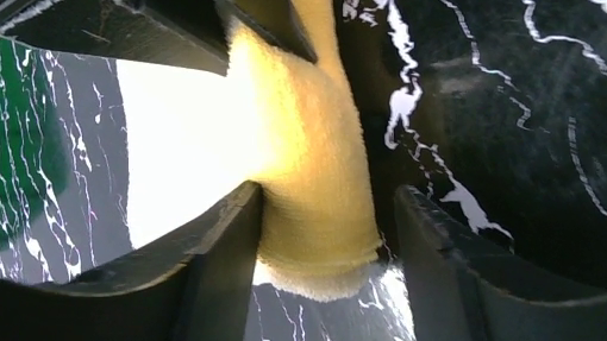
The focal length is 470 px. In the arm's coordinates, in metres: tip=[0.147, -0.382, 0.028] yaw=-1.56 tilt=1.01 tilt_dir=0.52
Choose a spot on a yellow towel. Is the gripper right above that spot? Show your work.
Yellow towel: at (298, 132)
Where the gripper would land: (329, 199)
Gap right in the image: about 0.004 m
Gap up in the image: about 0.021 m
Image right, in the arm's axes = (cos(yaw), sin(yaw)) = (cos(-1.56), sin(-1.56)) = (0.011, -1.000)
Image up, in the arm's axes = (-sin(yaw), cos(yaw)) = (1.000, 0.011)
Move = gap right * image right + gap up * image up = 0.004 * (0.011, -1.000) + 0.021 * (1.000, 0.011) = (0.021, -0.004) m
New position = tip + move = (0.147, -0.382) + (0.021, -0.004) = (0.168, -0.386) m
Distance to move = sqrt(0.021^2 + (-0.004)^2) = 0.021 m
Lined up (within 0.02 m)? 0.021 >= 0.02, so no
